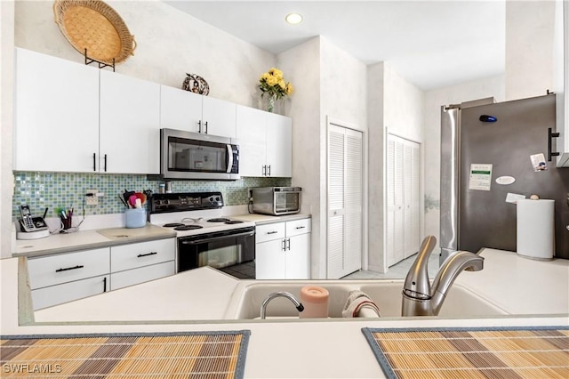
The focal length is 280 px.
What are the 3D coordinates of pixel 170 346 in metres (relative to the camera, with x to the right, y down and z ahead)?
(-0.23, 0.31, 0.55)

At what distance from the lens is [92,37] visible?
220 centimetres

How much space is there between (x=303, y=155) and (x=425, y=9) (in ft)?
6.33

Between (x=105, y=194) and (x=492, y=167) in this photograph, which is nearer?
(x=492, y=167)

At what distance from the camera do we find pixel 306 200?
11.1 feet

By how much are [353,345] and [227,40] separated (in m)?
3.43

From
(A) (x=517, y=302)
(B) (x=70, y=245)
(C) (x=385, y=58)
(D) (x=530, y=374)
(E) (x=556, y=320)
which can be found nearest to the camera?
(D) (x=530, y=374)

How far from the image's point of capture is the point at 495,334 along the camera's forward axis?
2.00ft

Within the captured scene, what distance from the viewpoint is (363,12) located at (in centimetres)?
283

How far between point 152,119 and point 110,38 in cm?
73

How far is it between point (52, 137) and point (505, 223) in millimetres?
2922

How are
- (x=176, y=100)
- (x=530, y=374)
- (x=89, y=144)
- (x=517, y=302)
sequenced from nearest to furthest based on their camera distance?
(x=530, y=374) → (x=517, y=302) → (x=89, y=144) → (x=176, y=100)

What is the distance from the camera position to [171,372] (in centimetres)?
47

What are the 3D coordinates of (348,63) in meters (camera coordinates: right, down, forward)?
(0.85, -1.69, 3.73)

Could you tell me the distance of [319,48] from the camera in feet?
10.7

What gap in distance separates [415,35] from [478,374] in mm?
3733

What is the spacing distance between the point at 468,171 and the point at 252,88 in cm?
258

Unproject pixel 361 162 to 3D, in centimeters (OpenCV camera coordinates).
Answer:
(113, -40, 408)

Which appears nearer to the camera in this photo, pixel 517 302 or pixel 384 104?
pixel 517 302

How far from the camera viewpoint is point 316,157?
329 centimetres

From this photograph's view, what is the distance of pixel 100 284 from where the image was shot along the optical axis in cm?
179

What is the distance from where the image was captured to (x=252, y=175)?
3127mm

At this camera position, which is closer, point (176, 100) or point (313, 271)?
point (176, 100)
